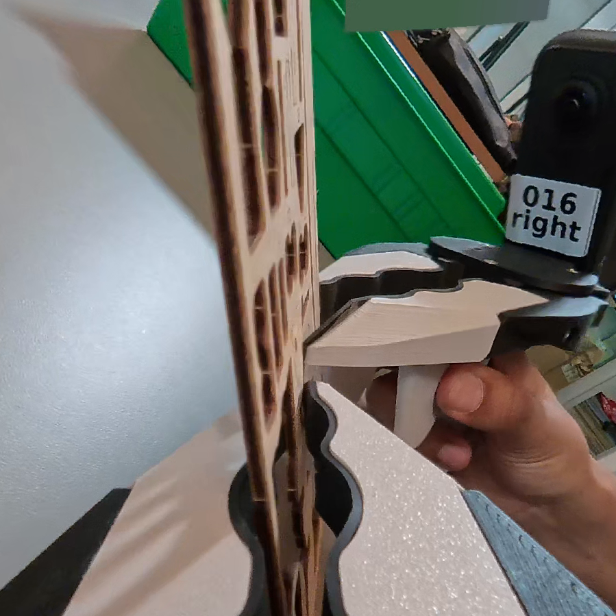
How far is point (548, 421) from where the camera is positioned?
0.22 meters

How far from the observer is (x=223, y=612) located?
2.57 inches

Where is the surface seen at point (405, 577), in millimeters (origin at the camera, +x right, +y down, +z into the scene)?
(14, 38, 71)

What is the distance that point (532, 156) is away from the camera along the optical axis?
0.25m

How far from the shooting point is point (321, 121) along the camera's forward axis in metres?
0.40

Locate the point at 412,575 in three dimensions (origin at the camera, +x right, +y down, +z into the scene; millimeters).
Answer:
(15, 38, 72)

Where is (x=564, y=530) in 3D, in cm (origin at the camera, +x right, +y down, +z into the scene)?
(12.8, 11.1, 25.7)

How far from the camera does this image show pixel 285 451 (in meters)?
0.11

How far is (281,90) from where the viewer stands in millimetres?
102

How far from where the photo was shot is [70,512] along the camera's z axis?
0.460ft

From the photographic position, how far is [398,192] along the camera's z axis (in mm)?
395

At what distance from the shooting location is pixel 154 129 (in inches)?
13.20
